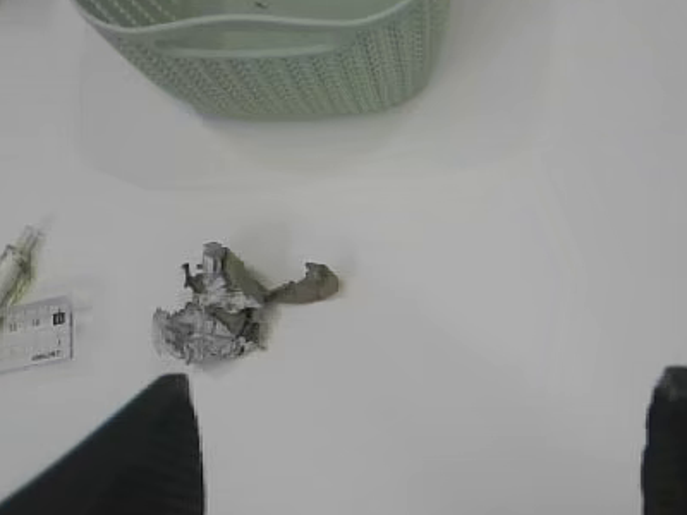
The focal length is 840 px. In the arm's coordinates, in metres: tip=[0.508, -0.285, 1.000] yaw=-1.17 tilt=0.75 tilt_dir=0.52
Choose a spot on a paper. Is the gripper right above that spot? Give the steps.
Paper: pixel (218, 327)
Going straight down, the gripper lands at: (470, 458)
Error right in the picture ≈ -0.103 m
Error up in the picture ≈ 0.054 m
Picture right, in the arm's axes = (cos(yaw), sin(yaw)) = (cos(-1.17), sin(-1.17)) = (0.390, -0.921)
Picture up, in the arm's axes = (-sin(yaw), cos(yaw)) = (0.921, 0.390)
Move = error right * picture right + error up * picture up = -0.103 * (0.390, -0.921) + 0.054 * (0.921, 0.390) = (0.010, 0.116) m
New position = tip + move = (0.508, -0.285) + (0.010, 0.116) = (0.518, -0.169) m
Length of the move = sqrt(0.010^2 + 0.116^2) = 0.116 m
Lined up (within 0.02 m)? 0.116 >= 0.02, so no
